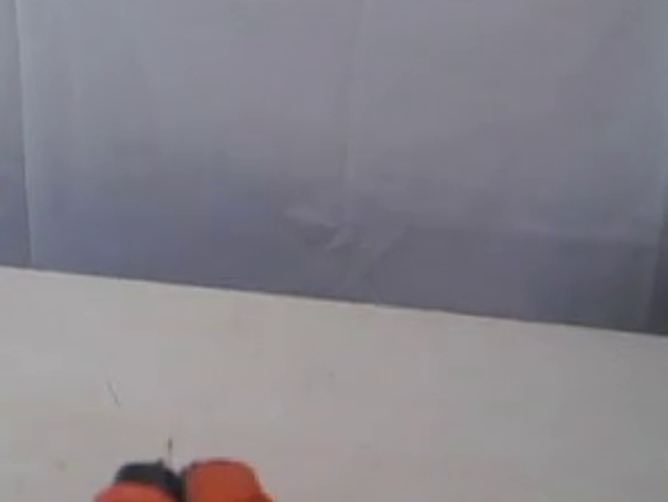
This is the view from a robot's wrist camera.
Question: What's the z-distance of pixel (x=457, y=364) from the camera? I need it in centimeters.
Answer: 70 cm, roughly.

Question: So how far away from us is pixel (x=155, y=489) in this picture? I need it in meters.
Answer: I'd say 0.11 m.

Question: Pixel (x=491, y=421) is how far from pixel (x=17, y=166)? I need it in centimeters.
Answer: Straight line: 41 cm.

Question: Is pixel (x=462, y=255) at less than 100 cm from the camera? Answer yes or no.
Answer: Yes.

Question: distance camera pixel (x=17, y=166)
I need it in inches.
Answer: I'd say 33 in.

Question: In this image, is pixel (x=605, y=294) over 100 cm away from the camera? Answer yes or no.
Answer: No.

